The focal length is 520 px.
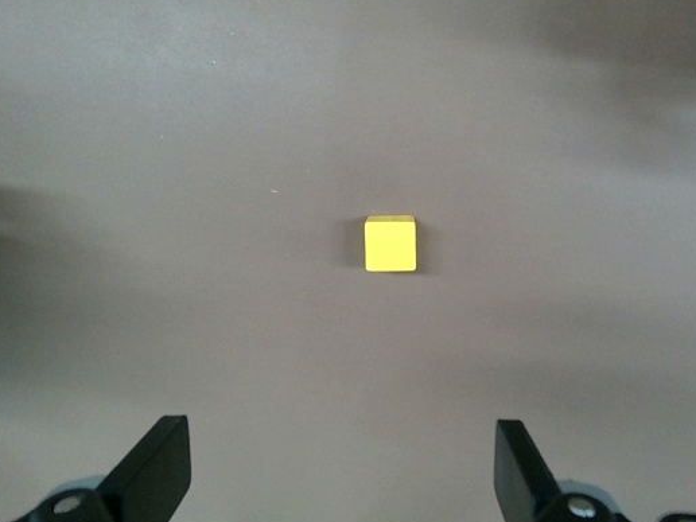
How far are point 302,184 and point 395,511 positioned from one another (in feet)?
1.321

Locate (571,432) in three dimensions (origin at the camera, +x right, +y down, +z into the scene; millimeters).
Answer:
(256, 197, 586)

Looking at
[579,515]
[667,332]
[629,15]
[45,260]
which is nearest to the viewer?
[579,515]

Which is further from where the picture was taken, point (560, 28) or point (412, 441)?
point (412, 441)

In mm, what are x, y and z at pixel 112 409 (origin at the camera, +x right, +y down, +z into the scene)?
(-277, 175, 636)

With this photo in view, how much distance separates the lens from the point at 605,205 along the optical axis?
20.83 inches

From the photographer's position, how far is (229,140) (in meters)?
0.554

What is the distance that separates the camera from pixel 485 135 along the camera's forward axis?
527 millimetres

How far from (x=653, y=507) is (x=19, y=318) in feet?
2.528

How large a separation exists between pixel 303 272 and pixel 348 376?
0.130 metres

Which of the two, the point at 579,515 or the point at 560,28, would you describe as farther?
the point at 560,28

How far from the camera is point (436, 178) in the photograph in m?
0.541

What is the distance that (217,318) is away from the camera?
59.8 cm

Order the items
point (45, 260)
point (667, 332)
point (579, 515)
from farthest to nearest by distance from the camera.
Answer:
point (45, 260) > point (667, 332) > point (579, 515)

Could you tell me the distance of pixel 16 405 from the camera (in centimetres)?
64.7

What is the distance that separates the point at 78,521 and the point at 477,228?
486 mm

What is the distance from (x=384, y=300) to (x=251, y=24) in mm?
320

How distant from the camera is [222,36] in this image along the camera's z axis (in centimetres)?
53.3

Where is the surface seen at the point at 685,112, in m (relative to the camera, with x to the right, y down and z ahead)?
(0.345, -0.152, 0.501)

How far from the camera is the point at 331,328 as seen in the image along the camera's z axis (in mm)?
588

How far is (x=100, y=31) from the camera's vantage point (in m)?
0.544

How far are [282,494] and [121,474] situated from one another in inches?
22.23

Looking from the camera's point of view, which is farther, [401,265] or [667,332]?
[667,332]
